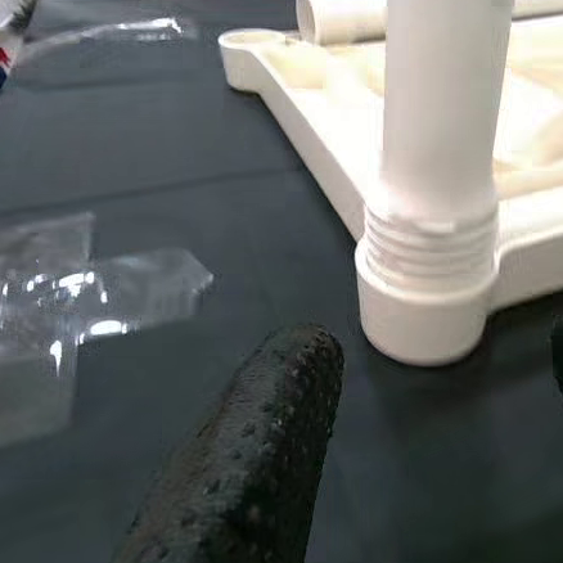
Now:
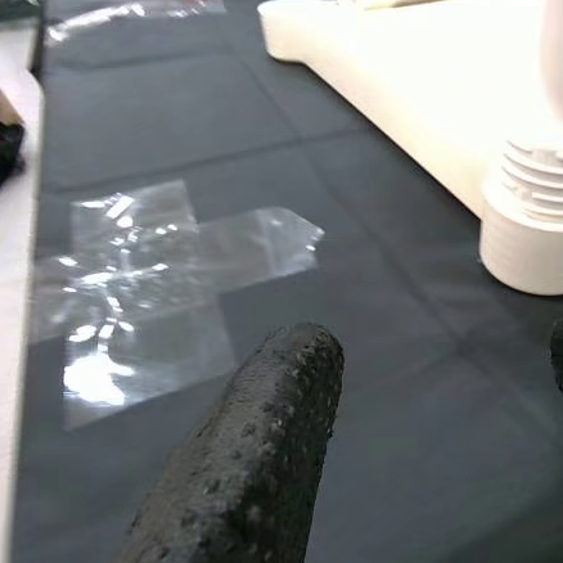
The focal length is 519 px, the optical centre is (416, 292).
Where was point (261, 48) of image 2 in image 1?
[222, 76]
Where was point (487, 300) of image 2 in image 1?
[358, 367]
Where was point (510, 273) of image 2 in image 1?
[382, 340]
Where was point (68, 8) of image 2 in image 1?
[47, 27]
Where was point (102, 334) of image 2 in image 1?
out of view
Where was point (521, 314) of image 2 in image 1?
[388, 386]
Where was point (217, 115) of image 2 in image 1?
[153, 145]
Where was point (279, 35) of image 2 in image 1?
[237, 66]
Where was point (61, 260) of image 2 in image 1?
out of view
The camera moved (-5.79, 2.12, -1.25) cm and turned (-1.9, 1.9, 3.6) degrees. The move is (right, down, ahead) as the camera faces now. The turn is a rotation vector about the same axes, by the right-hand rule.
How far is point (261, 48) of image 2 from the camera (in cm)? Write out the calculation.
In image 1: (222, 76)
Lens distortion: small
Corrected for the turn = (222, 76) rotated by (1.9, -1.9, -3.6) degrees = (185, 66)
Shift in x = 185 - 261 = -76 px
Pixels from centre = 185 - 416 = -231 px
Depth = (focal length * move right - pixels from centre * move ahead) / shift = (519 * (-5.79) - (-231) * (-1.25)) / (-76) = (-3005.01 - 288.75) / (-76) = -3293.76 / (-76) = 43.3 cm
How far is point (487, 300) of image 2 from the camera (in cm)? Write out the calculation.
In image 1: (358, 367)
Lens distortion: small
Corrected for the turn = (358, 367) rotated by (1.9, -1.9, -3.6) degrees = (345, 354)
Shift in x = 345 - 487 = -142 px
Pixels from centre = 345 - 416 = -71 px
Depth = (focal length * move right - pixels from centre * move ahead) / shift = (519 * (-5.79) - (-71) * (-1.25)) / (-142) = (-3005.01 - 88.75) / (-142) = -3093.76 / (-142) = 21.8 cm
